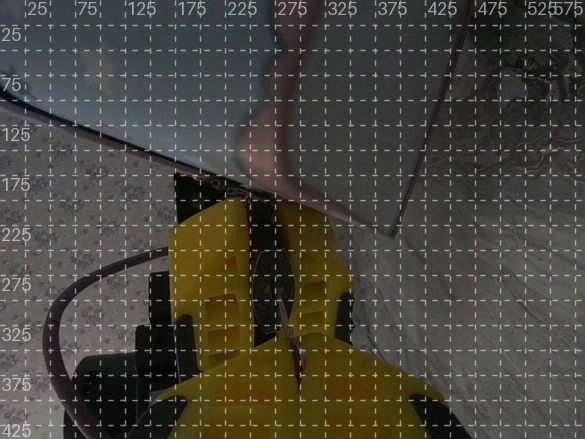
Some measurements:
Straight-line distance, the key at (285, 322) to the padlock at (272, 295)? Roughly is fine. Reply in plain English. Somewhere around 9 mm.
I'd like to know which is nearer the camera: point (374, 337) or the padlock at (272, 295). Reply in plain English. It looks like the padlock at (272, 295) is nearer.
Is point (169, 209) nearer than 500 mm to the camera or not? no
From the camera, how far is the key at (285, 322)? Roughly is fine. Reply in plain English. Estimated at 103 mm.
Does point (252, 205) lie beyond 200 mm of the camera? no
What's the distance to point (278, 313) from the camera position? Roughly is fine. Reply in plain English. Around 109 mm.
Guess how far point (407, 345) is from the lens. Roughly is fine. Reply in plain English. 442 mm from the camera.
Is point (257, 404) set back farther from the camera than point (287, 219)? no
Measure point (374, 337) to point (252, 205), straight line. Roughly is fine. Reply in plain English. ~617 mm
